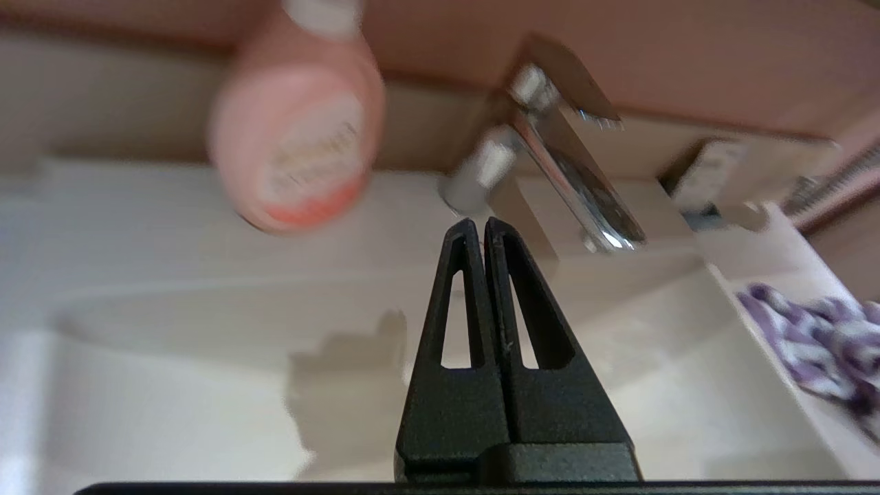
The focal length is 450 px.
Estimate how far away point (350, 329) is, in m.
0.385
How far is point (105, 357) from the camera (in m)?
0.285
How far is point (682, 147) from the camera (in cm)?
51.8
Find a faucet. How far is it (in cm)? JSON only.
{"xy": [551, 86], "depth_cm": 28.6}
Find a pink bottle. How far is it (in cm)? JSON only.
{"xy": [298, 119], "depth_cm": 25.5}
